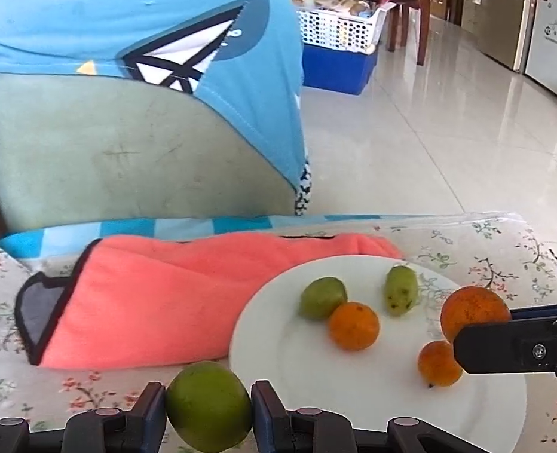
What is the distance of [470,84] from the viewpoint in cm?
220.9

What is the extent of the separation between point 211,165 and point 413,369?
0.256m

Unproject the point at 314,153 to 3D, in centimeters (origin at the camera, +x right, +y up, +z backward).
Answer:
(10.9, 21.5, -131.2)

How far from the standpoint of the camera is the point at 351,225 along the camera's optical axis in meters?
0.430

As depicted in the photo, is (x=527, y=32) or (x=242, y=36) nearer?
(x=242, y=36)

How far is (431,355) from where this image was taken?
0.267 m

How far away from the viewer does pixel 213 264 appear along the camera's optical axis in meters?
0.336

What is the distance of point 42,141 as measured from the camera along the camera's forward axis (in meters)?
0.386

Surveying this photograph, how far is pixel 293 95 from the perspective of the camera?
1.289 feet

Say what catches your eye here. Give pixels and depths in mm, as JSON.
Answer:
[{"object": "small orange", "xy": [354, 325], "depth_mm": 285}, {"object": "pink towel", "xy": [164, 309], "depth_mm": 291}, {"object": "green fruit", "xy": [209, 407], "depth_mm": 131}, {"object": "white plate", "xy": [493, 410], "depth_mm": 252}]

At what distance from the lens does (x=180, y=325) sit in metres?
0.287

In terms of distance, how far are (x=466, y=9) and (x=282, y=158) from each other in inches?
157.93

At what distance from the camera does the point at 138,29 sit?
0.337 m

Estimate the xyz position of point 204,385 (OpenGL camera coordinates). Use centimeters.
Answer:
(-2.3, -5.1, -13.6)

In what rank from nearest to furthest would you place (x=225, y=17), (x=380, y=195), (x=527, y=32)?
(x=225, y=17) → (x=380, y=195) → (x=527, y=32)

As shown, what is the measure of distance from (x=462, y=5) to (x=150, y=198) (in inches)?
178.24

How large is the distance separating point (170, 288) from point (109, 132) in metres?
0.177
